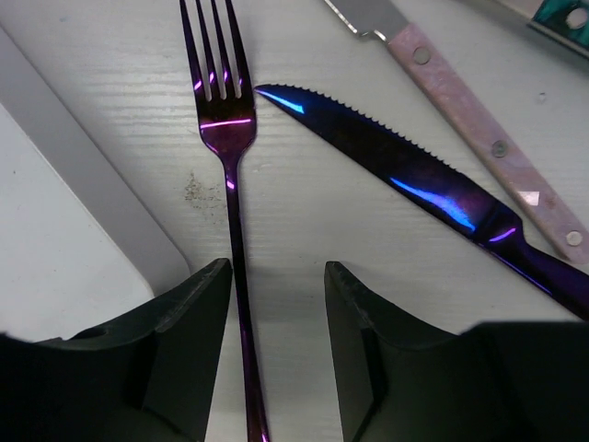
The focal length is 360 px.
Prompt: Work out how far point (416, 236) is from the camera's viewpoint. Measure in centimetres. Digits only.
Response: 14.7

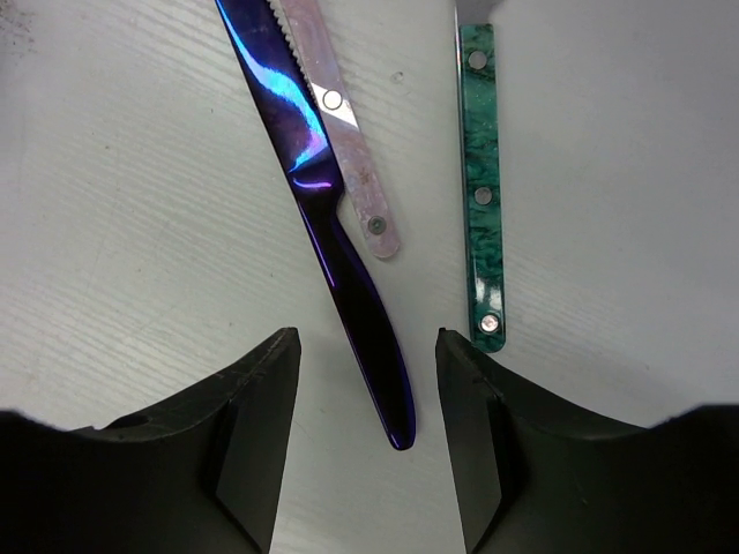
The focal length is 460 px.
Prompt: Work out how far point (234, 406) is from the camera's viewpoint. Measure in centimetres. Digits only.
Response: 8.3

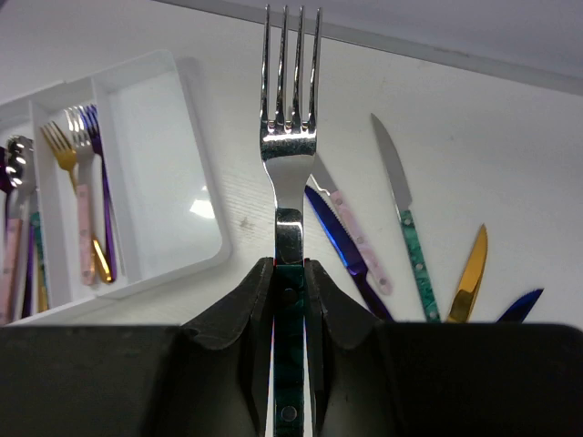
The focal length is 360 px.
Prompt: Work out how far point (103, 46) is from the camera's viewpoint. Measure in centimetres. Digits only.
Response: 48.0

